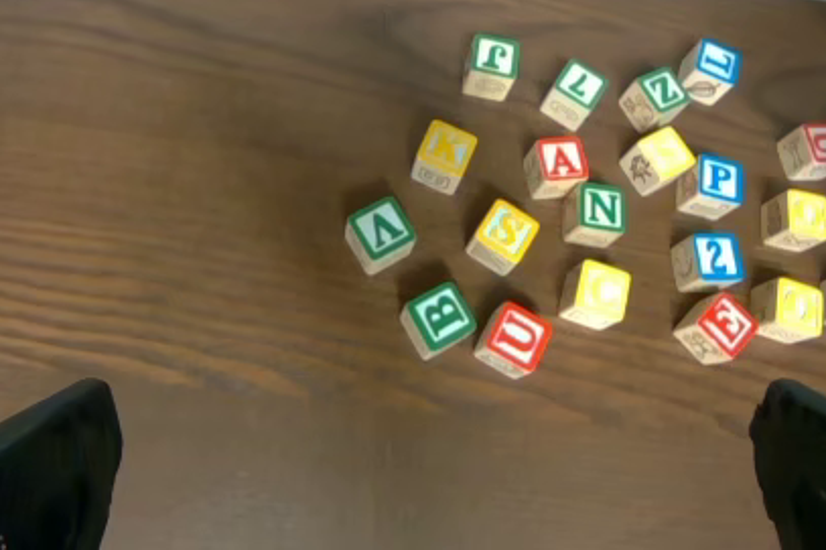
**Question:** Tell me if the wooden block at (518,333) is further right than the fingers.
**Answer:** yep

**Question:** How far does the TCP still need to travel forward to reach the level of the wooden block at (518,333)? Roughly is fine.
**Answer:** approx. 22 centimetres

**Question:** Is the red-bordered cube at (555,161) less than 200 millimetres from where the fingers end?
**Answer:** nope

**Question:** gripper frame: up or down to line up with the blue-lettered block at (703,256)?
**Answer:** down

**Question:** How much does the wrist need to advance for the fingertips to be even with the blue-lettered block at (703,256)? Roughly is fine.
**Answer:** approx. 27 centimetres

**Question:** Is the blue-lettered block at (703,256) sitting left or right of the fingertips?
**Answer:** right

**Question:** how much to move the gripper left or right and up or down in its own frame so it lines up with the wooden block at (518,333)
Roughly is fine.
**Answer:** right: 5 centimetres; down: 16 centimetres

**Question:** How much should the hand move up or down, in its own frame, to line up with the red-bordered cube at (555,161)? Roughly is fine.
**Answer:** down: 9 centimetres

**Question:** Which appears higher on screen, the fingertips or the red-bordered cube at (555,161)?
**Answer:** the red-bordered cube at (555,161)

